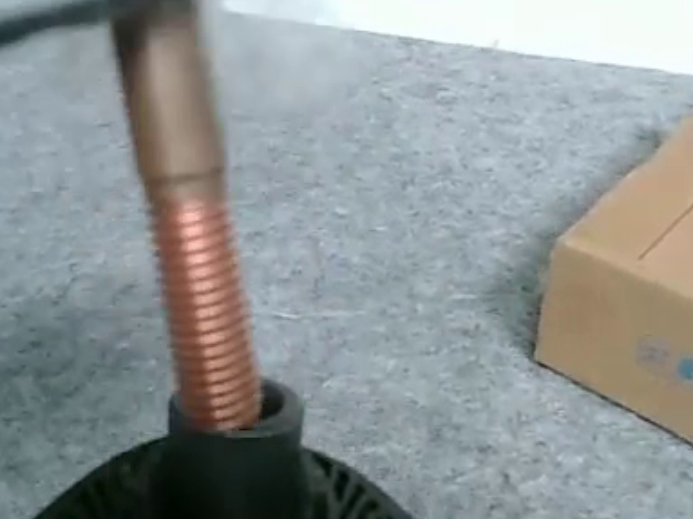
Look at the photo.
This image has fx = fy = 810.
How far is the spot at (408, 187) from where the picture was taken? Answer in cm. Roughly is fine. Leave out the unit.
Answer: 37
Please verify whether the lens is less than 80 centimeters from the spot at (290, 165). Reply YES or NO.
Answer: YES
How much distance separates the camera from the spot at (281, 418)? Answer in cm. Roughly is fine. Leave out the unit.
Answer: 11
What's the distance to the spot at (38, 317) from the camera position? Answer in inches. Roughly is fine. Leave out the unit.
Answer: 12
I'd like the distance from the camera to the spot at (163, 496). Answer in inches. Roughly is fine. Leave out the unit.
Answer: 4
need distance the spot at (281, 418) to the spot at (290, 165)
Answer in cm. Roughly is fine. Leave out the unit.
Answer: 30
